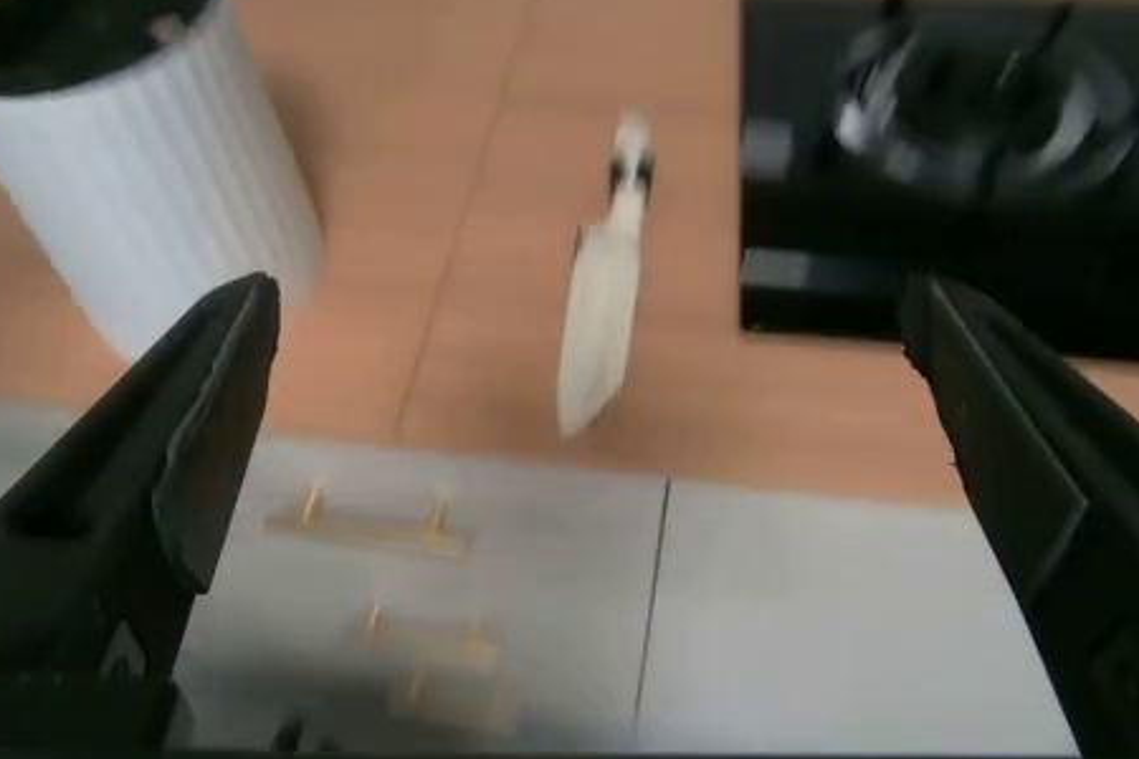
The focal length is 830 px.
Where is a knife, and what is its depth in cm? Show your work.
Pixel: (606, 304)
Endpoints: (574, 271), (639, 281)
Size in pixels = √((639 - 574)² + (281 - 271)²) = 66 px
Actual size ≈ 3.8 cm
Depth = focal length · actual size / size in pixels = 830 · 3.8 / 66 = 47.8 cm
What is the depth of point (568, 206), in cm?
51.8
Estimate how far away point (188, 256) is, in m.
0.459
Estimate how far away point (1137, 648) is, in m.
0.077
